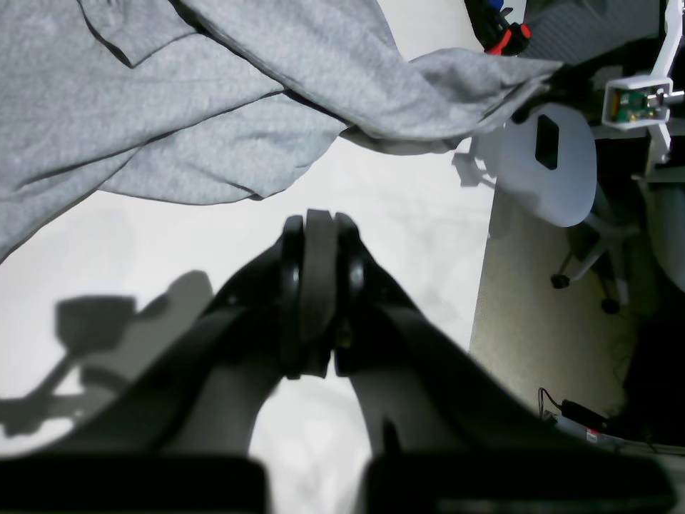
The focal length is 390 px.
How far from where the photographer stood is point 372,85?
0.342 metres

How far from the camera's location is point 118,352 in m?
0.231

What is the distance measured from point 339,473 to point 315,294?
26.3 centimetres

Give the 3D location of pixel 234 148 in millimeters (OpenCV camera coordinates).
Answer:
(-79, -78, 277)

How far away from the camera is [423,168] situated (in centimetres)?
40.2

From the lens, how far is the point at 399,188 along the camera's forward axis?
0.382 m

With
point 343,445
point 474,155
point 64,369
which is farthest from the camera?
point 474,155

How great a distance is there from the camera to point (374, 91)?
34.3 cm

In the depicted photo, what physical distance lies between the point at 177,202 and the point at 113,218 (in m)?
0.042

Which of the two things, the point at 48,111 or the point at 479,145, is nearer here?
the point at 48,111

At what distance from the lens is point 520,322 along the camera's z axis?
1561 millimetres

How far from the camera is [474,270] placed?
418 mm

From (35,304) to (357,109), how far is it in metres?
0.274

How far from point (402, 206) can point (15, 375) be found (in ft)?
1.055

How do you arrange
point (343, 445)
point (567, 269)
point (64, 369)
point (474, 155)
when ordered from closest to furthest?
point (64, 369), point (343, 445), point (474, 155), point (567, 269)

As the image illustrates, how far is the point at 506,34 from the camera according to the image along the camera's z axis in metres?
0.500

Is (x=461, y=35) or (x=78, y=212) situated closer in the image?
(x=78, y=212)

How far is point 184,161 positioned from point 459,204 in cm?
28.1

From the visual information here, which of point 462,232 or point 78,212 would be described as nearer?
point 78,212

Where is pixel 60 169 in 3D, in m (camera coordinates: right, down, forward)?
(-0.170, -0.053, 0.220)

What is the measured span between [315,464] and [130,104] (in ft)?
0.946

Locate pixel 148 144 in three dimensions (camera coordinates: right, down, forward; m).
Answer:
(-0.129, -0.075, 0.249)

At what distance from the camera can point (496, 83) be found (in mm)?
390
